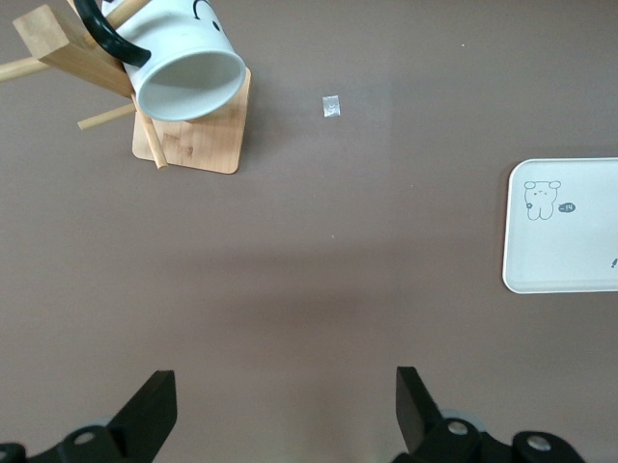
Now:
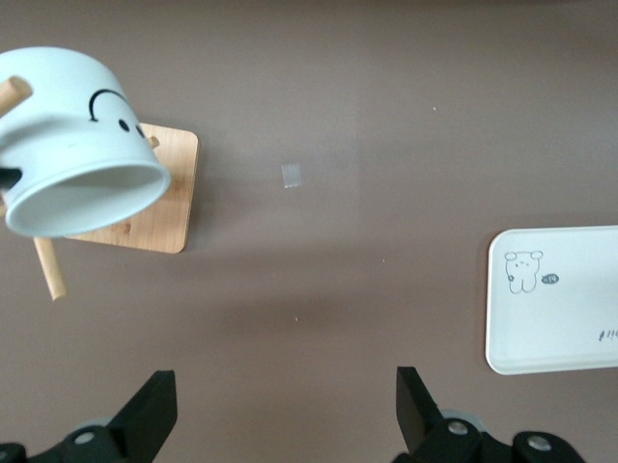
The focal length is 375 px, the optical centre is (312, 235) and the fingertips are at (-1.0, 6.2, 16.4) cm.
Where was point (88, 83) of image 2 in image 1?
out of view
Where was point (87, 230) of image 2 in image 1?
[178, 119]
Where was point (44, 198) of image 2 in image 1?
[155, 87]
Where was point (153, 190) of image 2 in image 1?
[229, 89]
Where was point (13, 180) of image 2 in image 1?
[144, 60]
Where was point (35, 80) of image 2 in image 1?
out of view
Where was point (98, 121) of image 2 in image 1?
[200, 19]
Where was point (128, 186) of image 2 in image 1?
[209, 87]
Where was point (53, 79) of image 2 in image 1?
out of view
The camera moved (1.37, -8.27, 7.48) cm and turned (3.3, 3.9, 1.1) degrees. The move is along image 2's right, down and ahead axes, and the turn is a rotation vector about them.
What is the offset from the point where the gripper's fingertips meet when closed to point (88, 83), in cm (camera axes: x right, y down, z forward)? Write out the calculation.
Match in image 1: out of view, so can't triangulate
Depth ≈ 22.1 cm
Right of the camera ≈ -13.3 cm
Down from the camera ≈ -9.1 cm
From the fingertips = (right, down, depth) - fingertips = (-13.3, -9.1, 22.1) - (-1.0, 6.2, 16.4) = (-12.3, -15.3, 5.7) cm
Would closing now pinch that exact spot? no
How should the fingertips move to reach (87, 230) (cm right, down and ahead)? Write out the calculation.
Match in image 1: (178, 119)
Lens distortion: small
Without the rotation = (178, 119) rotated by (-3.3, -3.9, -1.1) degrees = (149, 142)
Disparity in y = 142 - 230 = -88 px
Pixels from centre = 142 - 235 = -93 px
Depth = (focal length · move down - pixels from centre · move ahead) / disparity = (375 · (-8.27) - (-93) · 7.48) / (-88) = (-3101.25 - (-695.64)) / (-88) = -2405.61 / (-88) = 27.3 cm
Right of the camera = (x - centre x) · depth / focal length = (87 - 312) · 27.3 / 375 = -16.4 cm
Down from the camera = (y - centre y) · depth / focal length = (230 - 235) · 27.3 / 375 = -0.4 cm
From the fingertips = (right, down, depth) - fingertips = (-16.4, -0.4, 27.3) - (-1.0, 6.2, 16.4) = (-15.4, -6.6, 10.9) cm
Would closing now pinch that exact spot? no
